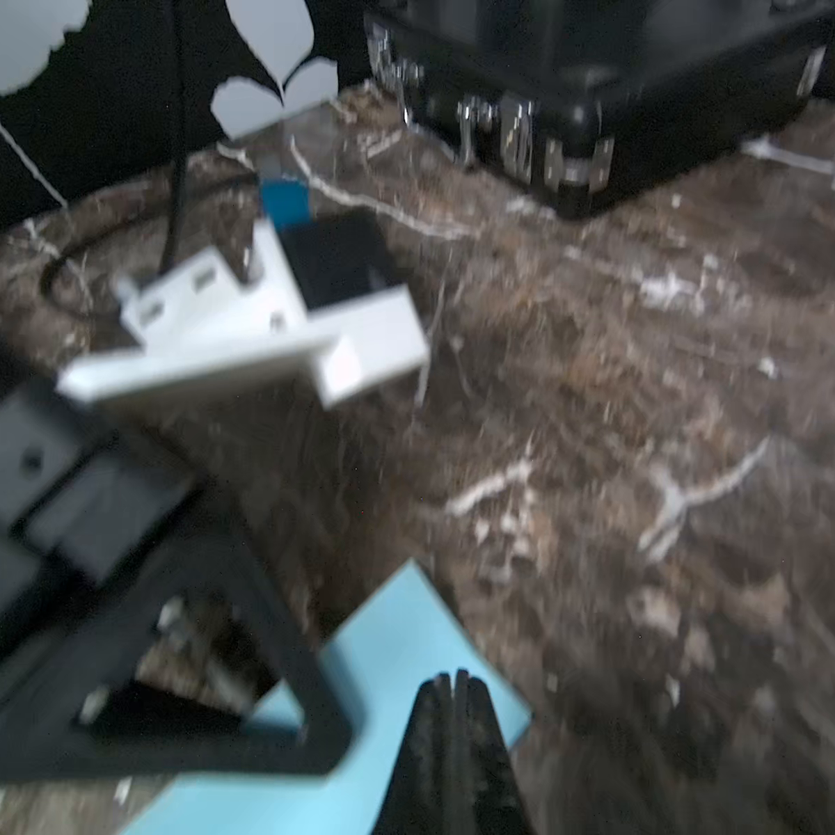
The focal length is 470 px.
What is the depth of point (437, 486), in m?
0.191
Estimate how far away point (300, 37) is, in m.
0.465
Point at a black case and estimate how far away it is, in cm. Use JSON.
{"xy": [589, 97], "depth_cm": 24.3}
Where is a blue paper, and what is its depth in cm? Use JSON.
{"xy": [403, 641], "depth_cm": 14.2}
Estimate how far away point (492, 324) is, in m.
0.243
